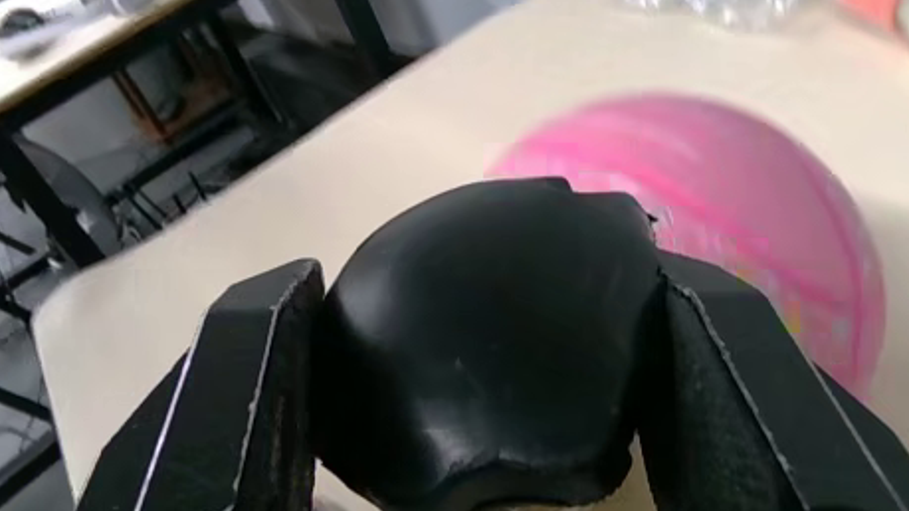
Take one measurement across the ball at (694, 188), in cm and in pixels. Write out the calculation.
True span ≈ 12.9 cm
Opposite edges: (572, 114), (884, 303)
Apparent span = √((884 - 572)² + (303 - 114)²) = 365 px
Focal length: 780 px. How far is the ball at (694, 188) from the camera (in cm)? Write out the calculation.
Depth = focal length × true span / apparent span = 780 × 12.9 / 365 = 27.6 cm
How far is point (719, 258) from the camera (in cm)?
24.7
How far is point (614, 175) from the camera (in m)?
0.27
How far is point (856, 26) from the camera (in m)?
0.54
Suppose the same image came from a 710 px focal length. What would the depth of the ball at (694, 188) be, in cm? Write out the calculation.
Depth = focal length × true span / apparent span = 710 × 12.9 / 365 = 25.1 cm
